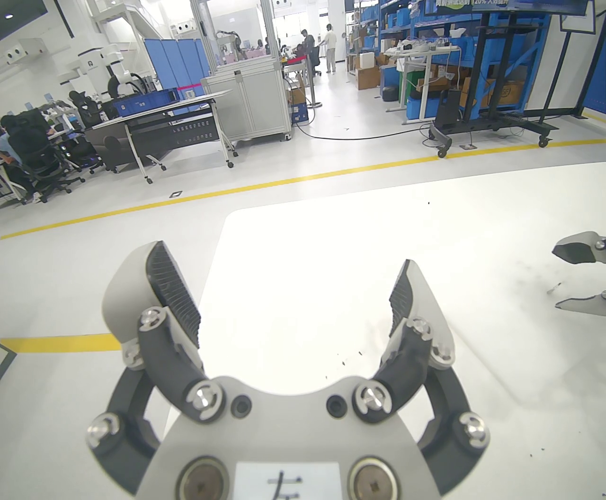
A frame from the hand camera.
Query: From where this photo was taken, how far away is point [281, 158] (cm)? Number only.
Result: 251.8
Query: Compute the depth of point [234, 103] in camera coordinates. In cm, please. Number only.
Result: 263.7
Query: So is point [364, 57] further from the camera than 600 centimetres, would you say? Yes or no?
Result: No.
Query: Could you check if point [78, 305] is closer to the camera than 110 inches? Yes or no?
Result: Yes.
